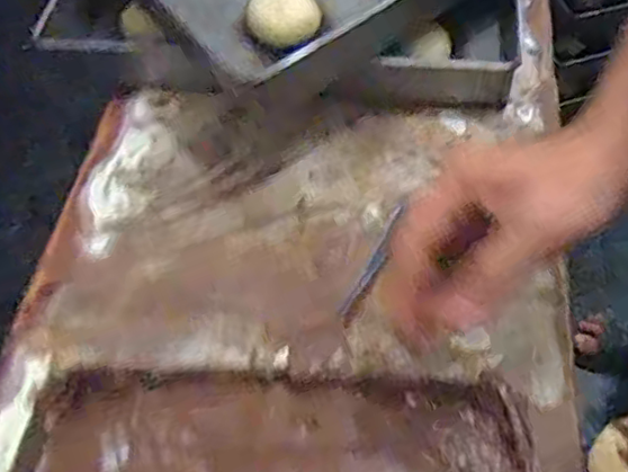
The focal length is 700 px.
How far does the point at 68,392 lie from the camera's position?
45.2 cm

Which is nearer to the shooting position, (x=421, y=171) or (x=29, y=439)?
(x=29, y=439)

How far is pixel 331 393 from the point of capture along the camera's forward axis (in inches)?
17.33

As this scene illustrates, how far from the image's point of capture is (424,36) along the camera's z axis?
2.006ft

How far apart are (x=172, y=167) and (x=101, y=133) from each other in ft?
0.245

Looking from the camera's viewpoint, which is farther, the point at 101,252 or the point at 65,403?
the point at 101,252

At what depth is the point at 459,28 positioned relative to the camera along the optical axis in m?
0.622

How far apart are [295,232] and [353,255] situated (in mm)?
51

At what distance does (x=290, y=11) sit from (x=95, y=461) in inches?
13.72

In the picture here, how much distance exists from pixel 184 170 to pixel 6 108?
148mm

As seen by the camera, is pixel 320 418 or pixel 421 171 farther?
pixel 421 171

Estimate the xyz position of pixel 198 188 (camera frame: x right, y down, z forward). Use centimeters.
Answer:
(-9.2, -4.1, 59.3)

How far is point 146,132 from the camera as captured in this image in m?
0.621

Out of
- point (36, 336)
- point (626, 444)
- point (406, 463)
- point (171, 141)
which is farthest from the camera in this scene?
point (171, 141)

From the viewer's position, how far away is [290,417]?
43.7 centimetres

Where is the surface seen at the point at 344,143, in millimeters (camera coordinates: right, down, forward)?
(26, -79, 596)

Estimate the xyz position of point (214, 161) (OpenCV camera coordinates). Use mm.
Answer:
(-82, -64, 604)

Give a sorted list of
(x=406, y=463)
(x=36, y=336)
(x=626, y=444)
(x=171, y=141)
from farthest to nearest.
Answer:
(x=171, y=141)
(x=36, y=336)
(x=406, y=463)
(x=626, y=444)

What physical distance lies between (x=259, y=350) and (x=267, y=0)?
276mm

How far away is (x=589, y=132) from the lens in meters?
0.349

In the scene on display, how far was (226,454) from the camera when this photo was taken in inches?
17.04

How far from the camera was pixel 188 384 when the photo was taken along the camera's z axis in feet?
1.489

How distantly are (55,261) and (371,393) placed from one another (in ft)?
0.905
